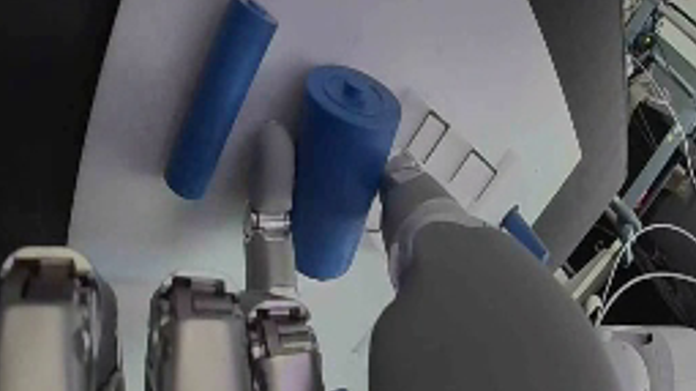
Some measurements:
- What's the range from the camera to the thinner blue cylinder at column 216, row 94 (cm)? Leave out the unit.
= 9.7
- How far apart, point to point, are the thinner blue cylinder at column 216, row 94 and the thick blue cylinder at column 339, row 165 (cm)? Leave out the unit.
= 4.1
- How long is it, the thinner blue cylinder at column 216, row 94 (cm)? Leave out the unit.
= 5.1
- Need depth of the thick blue cylinder at column 339, row 165 from the camera. Use cm. Leave out the unit.
= 11.4
